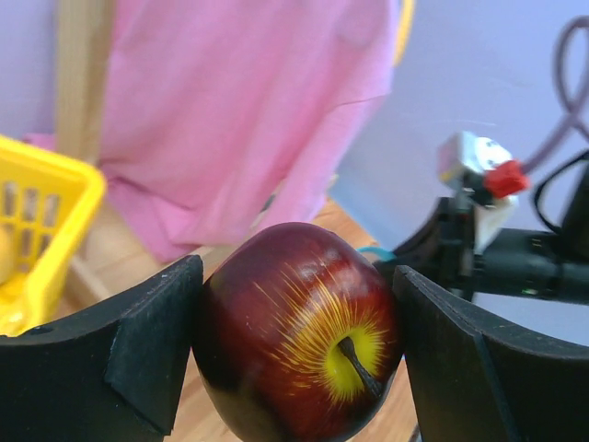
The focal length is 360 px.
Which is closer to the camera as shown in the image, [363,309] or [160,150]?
[363,309]

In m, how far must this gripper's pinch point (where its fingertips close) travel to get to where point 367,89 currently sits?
0.247

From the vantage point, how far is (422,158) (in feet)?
2.504

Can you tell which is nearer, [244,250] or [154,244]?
[244,250]

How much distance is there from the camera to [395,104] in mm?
758

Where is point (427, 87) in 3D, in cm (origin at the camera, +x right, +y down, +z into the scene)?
(25.2, -27.0, 70.8)

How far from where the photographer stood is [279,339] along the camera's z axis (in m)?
0.100

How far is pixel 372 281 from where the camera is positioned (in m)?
0.117

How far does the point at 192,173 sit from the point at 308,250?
44.0 cm

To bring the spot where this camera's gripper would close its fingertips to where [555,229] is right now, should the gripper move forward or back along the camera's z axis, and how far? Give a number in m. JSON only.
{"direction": "forward", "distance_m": 0.123}

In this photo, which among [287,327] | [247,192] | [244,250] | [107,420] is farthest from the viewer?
[247,192]

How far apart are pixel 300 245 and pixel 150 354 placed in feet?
0.176

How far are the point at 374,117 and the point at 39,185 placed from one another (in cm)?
66.2

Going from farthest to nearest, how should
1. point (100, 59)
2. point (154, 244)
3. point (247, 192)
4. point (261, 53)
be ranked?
point (154, 244) → point (247, 192) → point (261, 53) → point (100, 59)

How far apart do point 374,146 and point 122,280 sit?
0.583 meters

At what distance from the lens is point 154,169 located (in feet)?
1.745

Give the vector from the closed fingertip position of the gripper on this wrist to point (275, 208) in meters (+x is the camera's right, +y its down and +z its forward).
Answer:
(-0.027, -0.036, 0.261)

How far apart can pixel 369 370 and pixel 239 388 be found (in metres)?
0.039

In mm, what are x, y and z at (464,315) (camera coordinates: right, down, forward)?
(41, 23, 89)

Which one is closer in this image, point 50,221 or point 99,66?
point 99,66

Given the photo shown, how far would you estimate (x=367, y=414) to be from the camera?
10.9cm

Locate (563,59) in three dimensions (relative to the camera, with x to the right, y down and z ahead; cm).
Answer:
(42.9, -26.8, 57.8)

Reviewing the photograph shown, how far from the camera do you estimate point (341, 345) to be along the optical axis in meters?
0.108

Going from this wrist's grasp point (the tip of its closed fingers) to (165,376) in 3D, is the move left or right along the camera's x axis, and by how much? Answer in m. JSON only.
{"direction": "left", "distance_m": 0.038}

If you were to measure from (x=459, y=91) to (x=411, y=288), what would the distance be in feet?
2.225

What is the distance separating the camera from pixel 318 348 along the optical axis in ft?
0.335

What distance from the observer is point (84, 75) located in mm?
291
